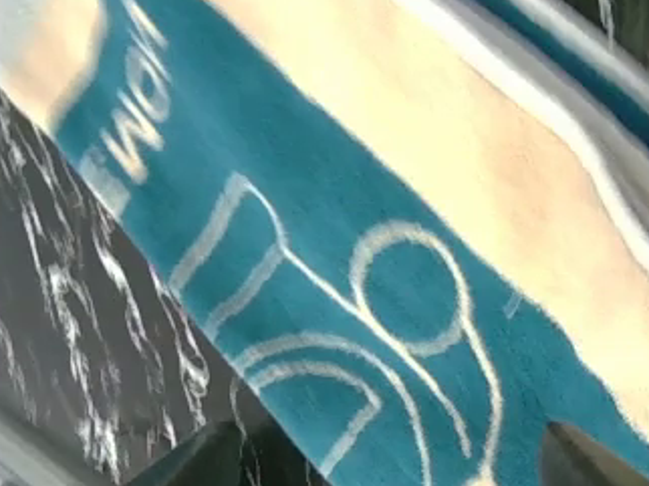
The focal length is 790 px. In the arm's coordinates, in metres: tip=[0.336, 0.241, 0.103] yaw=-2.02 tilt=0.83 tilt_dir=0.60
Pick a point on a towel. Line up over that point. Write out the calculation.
Towel: pixel (450, 232)
Spot straight below the gripper: (605, 304)
Error right in the image: about -0.055 m
Error up in the image: about 0.003 m
Image right, in the arm's axes = (cos(yaw), sin(yaw)) = (cos(-2.02), sin(-2.02)) = (-0.434, -0.901)
Image up, in the arm's axes = (-sin(yaw), cos(yaw)) = (0.901, -0.434)
Move = error right * image right + error up * image up = -0.055 * (-0.434, -0.901) + 0.003 * (0.901, -0.434) = (0.027, 0.048) m
Goal = tip + move = (0.336, 0.241) + (0.027, 0.048) = (0.363, 0.289) m
Distance to move = sqrt(0.027^2 + 0.048^2) = 0.055 m
Lined up to begin with (within 0.02 m)? 0.055 >= 0.02, so no
